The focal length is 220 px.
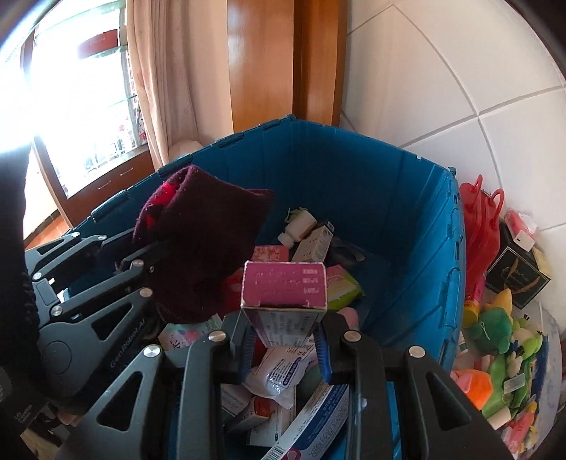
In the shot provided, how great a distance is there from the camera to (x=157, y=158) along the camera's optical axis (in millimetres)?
1024

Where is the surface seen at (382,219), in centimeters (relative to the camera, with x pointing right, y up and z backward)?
(24.1, 4.7, -48.4)

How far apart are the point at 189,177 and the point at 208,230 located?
0.155ft

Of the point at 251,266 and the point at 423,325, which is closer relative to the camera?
the point at 251,266

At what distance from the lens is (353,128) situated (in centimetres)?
65.0

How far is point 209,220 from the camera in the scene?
170mm

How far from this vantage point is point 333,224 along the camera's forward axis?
586 millimetres

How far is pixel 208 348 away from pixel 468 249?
481 mm

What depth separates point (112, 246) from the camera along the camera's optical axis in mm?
120

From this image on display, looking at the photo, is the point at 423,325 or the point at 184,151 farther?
the point at 184,151

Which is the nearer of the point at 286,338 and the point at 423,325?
the point at 286,338

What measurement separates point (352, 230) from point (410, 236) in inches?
6.37

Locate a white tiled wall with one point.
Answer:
[460, 71]

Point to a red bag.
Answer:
(478, 219)

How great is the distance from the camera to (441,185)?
33.2cm

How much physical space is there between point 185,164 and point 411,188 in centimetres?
44.0

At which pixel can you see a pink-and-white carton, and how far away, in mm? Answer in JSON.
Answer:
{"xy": [283, 294], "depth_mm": 72}

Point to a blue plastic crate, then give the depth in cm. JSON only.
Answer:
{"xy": [407, 212], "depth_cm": 43.5}

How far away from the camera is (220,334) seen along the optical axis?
77mm

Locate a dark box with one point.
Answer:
(517, 276)

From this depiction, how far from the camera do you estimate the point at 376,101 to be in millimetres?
536

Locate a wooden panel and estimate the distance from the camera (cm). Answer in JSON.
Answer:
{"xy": [262, 64], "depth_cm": 53.2}

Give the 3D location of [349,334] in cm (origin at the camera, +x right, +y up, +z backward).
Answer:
(2.6, -3.8, -7.7)
